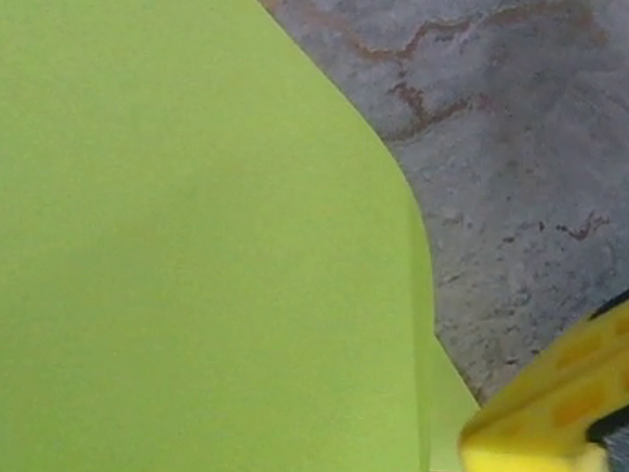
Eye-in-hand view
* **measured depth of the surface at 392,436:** 14.1 cm
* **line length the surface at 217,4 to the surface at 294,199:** 3.6 cm
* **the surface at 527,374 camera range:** 13.1 cm
